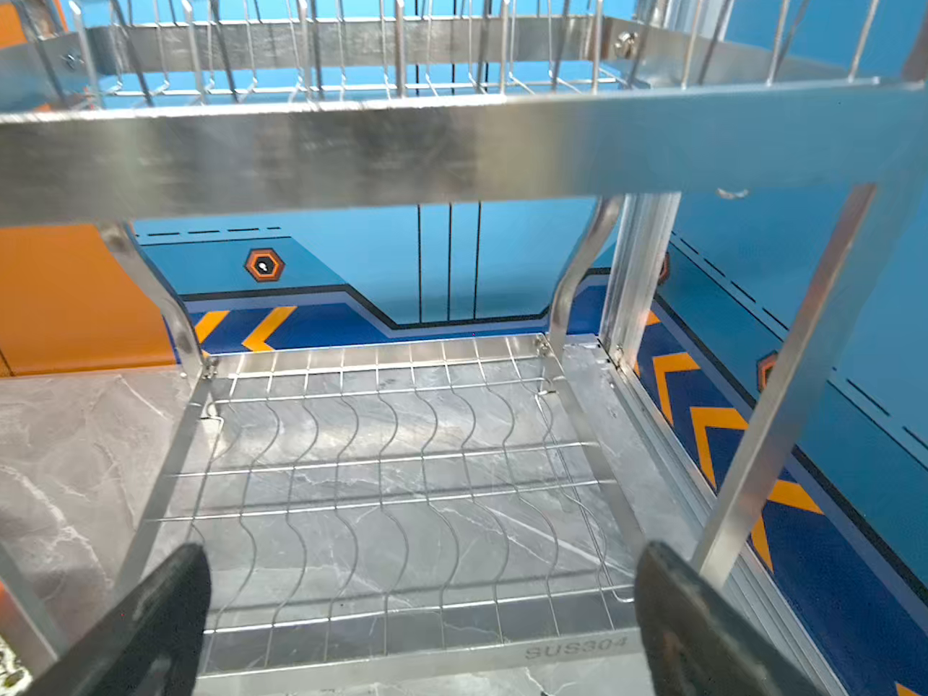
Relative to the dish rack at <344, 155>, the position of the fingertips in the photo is lower.
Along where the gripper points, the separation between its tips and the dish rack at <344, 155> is 0.087 m.
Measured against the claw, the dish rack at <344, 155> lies left.
